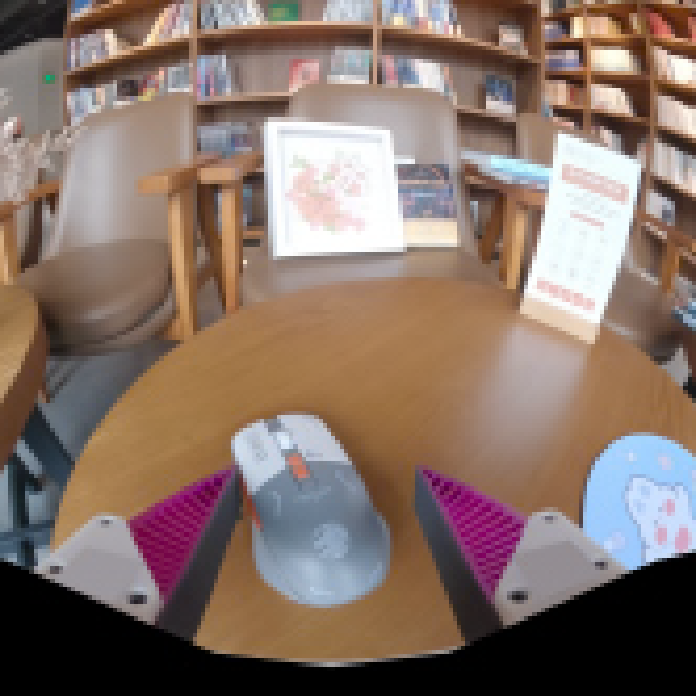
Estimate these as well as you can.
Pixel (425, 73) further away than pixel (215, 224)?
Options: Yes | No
Yes

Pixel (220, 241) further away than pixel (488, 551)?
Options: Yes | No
Yes

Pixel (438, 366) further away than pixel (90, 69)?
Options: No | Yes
No

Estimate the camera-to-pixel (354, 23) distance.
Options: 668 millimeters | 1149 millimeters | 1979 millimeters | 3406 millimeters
1149 millimeters

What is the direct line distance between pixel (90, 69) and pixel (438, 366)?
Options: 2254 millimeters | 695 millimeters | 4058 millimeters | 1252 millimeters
2254 millimeters

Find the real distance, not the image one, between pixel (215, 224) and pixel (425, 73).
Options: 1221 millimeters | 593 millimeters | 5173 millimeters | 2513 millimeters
1221 millimeters

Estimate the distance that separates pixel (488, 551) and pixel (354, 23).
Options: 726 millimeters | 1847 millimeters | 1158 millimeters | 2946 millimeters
1847 millimeters

